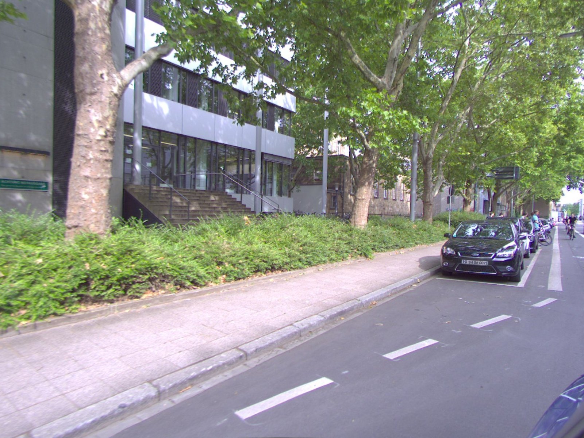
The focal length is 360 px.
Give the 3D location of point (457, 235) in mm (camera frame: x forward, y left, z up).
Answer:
(9839, -4423, -414)

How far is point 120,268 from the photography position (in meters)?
4.76

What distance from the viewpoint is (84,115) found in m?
4.79

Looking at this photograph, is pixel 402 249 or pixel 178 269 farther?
pixel 402 249

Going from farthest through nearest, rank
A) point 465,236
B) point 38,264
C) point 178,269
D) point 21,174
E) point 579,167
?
point 579,167 > point 21,174 > point 465,236 > point 178,269 > point 38,264

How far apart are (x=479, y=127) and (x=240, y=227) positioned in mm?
21576

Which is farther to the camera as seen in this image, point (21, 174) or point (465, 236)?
point (21, 174)

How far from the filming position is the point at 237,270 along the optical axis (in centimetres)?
663

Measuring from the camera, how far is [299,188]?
36.8m

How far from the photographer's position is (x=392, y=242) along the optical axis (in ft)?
41.4

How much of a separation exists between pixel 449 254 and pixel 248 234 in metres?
4.99

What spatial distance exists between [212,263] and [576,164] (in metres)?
54.0

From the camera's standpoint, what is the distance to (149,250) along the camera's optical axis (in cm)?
549

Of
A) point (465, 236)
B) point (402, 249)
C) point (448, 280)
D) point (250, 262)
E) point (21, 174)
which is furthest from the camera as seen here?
point (402, 249)

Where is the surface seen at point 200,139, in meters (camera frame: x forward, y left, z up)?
(22.74, 5.79, 4.87)

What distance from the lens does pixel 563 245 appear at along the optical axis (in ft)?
63.8

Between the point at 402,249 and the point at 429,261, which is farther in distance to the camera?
the point at 402,249

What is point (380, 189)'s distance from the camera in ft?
169

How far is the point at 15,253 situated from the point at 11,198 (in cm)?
751

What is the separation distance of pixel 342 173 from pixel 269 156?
16.6m

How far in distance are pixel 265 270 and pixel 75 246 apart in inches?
141

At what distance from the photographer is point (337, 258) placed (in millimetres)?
9640

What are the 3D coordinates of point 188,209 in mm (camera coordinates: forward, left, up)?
(13912, 4023, 352)
